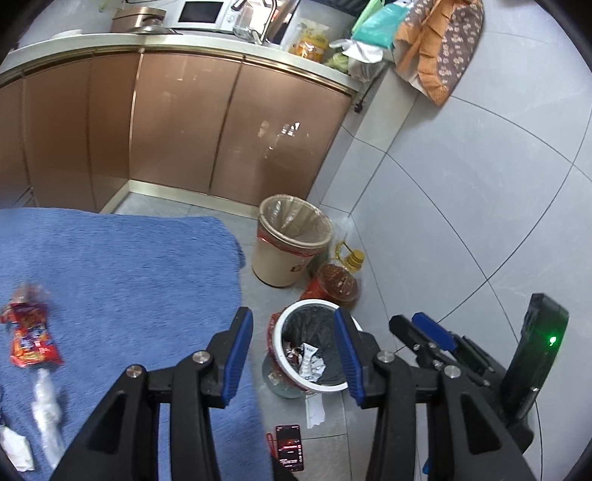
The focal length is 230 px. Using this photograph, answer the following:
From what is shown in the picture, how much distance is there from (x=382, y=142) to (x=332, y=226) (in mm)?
383

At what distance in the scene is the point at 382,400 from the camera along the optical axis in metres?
0.059

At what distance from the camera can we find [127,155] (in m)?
0.830

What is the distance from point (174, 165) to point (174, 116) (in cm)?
23.8

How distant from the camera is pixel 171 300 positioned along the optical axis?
0.821 feet

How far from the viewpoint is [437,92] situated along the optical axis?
475 millimetres

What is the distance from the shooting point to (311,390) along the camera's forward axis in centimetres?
42.0

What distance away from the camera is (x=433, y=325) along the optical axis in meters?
0.198

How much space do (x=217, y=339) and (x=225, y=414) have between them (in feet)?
0.545

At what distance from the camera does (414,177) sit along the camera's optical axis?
608 millimetres

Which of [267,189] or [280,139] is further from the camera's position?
[267,189]

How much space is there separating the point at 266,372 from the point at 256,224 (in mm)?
728

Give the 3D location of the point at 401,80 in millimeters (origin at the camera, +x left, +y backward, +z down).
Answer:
(-350, -579, -536)

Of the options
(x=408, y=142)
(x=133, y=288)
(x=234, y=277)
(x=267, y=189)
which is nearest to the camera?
(x=133, y=288)

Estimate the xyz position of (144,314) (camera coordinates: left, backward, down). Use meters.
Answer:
(0.179, -0.221, 0.086)

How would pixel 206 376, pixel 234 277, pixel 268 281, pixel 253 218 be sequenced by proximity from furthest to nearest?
pixel 253 218 > pixel 268 281 > pixel 234 277 > pixel 206 376

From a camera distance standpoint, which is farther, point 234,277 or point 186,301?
point 234,277

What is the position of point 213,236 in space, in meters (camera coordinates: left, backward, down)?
(0.130, -0.352, -0.007)

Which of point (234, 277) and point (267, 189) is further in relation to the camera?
point (267, 189)

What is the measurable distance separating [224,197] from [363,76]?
0.807 m

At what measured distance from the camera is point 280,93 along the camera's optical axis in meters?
0.770

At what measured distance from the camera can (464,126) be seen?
16.69 inches

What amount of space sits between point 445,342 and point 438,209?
1.383 feet
